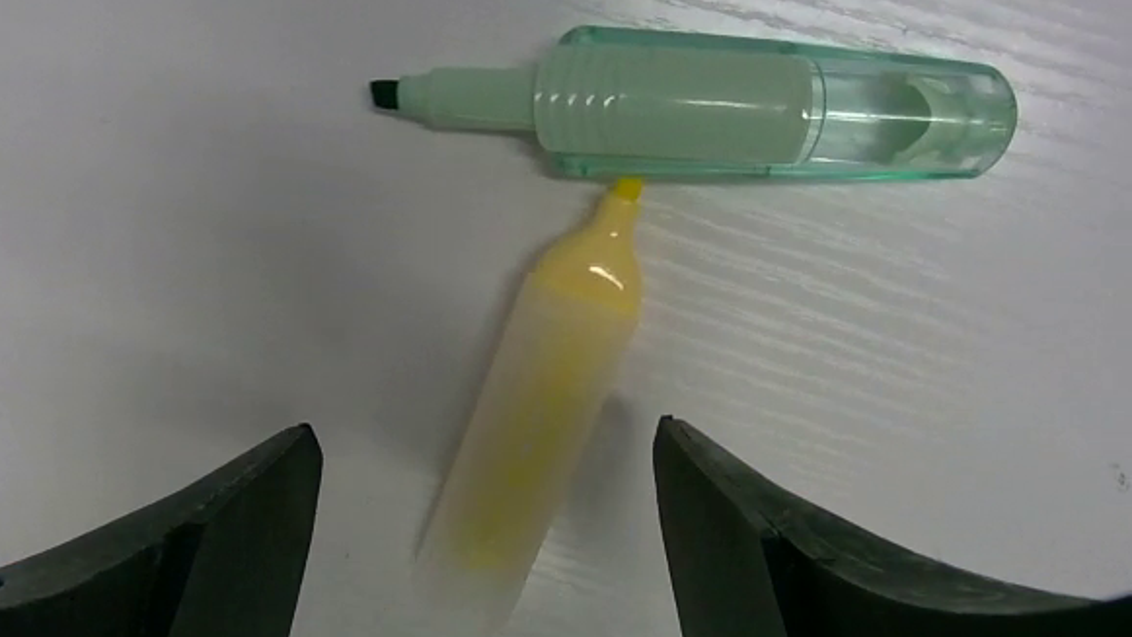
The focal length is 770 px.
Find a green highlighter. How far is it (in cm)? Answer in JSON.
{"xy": [657, 106], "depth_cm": 13.7}
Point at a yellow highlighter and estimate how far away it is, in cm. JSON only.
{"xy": [575, 310], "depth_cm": 14.9}
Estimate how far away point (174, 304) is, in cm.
16.1
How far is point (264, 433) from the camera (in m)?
0.17
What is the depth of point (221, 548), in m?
0.10
